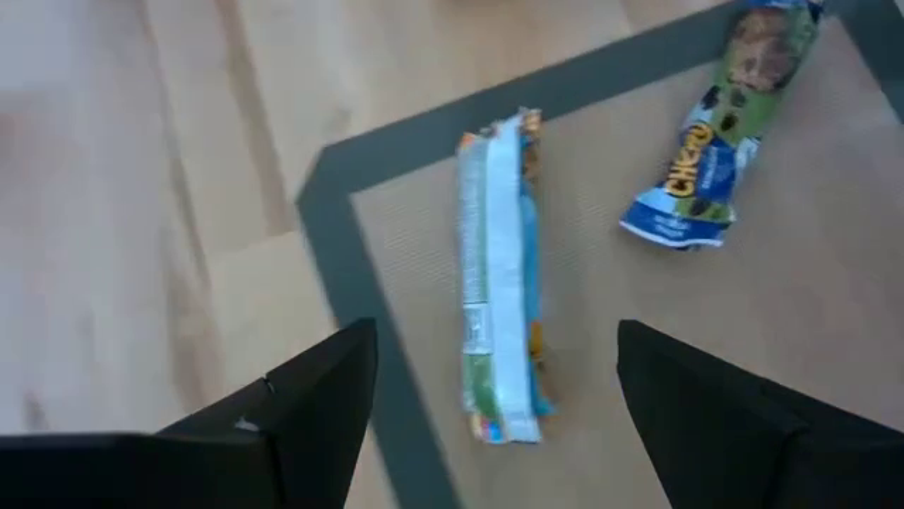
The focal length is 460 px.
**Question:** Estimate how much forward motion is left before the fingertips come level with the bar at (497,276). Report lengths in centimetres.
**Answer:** around 6.6 centimetres

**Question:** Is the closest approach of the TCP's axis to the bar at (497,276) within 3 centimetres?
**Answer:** yes

